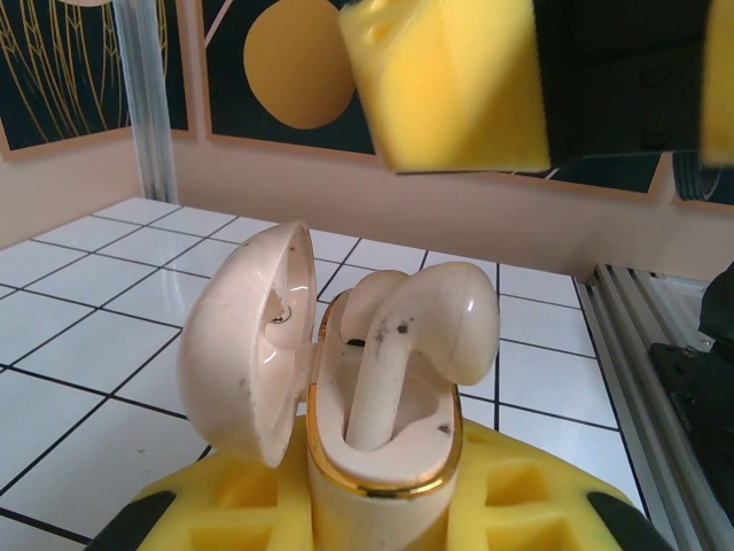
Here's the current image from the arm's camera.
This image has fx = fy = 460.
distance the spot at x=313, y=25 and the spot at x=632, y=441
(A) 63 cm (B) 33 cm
A
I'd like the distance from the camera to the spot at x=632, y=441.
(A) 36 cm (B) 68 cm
A
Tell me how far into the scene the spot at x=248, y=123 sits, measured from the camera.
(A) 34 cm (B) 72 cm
B
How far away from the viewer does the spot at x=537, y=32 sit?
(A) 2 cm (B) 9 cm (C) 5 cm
B
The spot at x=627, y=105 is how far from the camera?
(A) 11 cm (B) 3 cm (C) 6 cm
A
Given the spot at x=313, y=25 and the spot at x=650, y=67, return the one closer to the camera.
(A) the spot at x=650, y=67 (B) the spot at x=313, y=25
A
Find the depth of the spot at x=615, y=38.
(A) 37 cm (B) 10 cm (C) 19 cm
B
